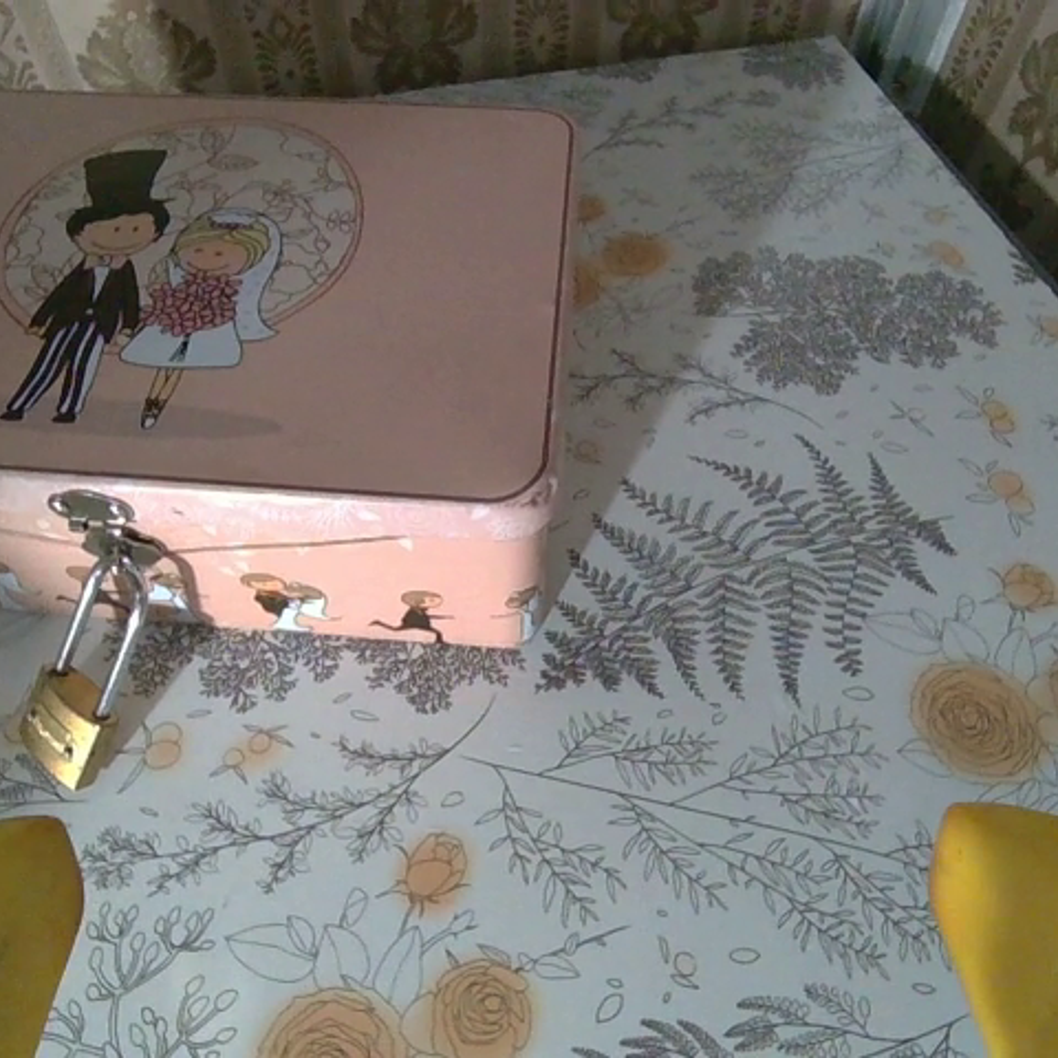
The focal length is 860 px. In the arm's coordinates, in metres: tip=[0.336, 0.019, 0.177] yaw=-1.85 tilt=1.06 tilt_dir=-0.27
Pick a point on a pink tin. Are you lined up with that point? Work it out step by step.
Pink tin: pixel (184, 333)
Where the gripper would land if it went straight down: (521, 1021)
Gap right in the picture ~ -0.092 m
Gap up in the picture ~ 0.167 m
Picture right, in the arm's axes = (cos(yaw), sin(yaw)) = (cos(-1.85), sin(-1.85)) = (-0.276, -0.961)
Picture up, in the arm's axes = (-sin(yaw), cos(yaw)) = (0.961, -0.276)
Move = gap right * picture right + gap up * picture up = -0.092 * (-0.276, -0.961) + 0.167 * (0.961, -0.276) = (0.186, 0.042) m
Target = tip + move = (0.336, 0.019) + (0.186, 0.042) = (0.522, 0.061) m
Length of the move = sqrt(0.186**2 + 0.042**2) = 0.191 m
Lined up (within 0.02 m)? 0.191 >= 0.02, so no
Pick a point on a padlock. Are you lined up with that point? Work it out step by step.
Padlock: pixel (80, 717)
Where the gripper would land if it went straight down: (521, 1021)
Gap right in the picture ~ -0.125 m
Gap up in the picture ~ 0.077 m
Picture right, in the arm's axes = (cos(yaw), sin(yaw)) = (cos(-1.85), sin(-1.85)) = (-0.276, -0.961)
Picture up, in the arm's axes = (-sin(yaw), cos(yaw)) = (0.961, -0.276)
Move = gap right * picture right + gap up * picture up = -0.125 * (-0.276, -0.961) + 0.077 * (0.961, -0.276) = (0.108, 0.099) m
Target = tip + move = (0.336, 0.019) + (0.108, 0.099) = (0.444, 0.118) m
Length of the move = sqrt(0.108**2 + 0.099**2) = 0.147 m
Lined up (within 0.02 m)? 0.147 >= 0.02, so no
